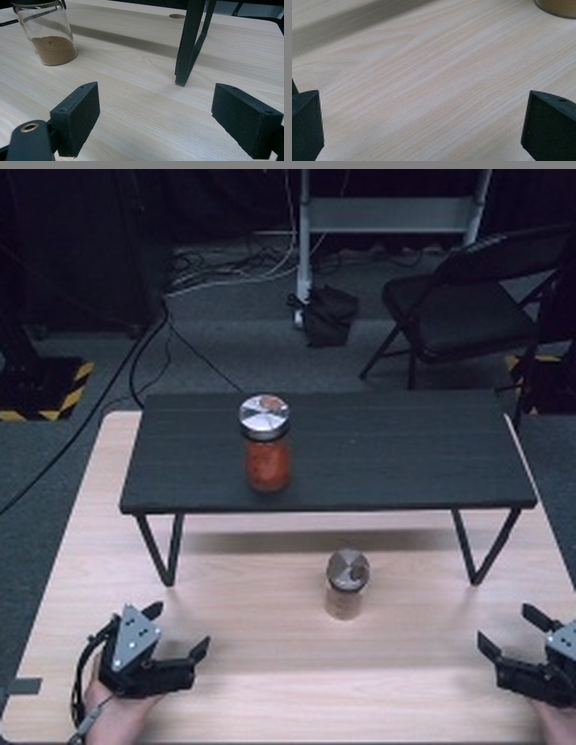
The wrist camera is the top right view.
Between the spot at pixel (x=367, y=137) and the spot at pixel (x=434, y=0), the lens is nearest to the spot at pixel (x=367, y=137).
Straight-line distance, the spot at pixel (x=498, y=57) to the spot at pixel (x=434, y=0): 11.5 cm.
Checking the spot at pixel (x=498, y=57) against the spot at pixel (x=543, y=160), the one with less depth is the spot at pixel (x=543, y=160).
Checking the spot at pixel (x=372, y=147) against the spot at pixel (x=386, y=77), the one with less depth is the spot at pixel (x=372, y=147).
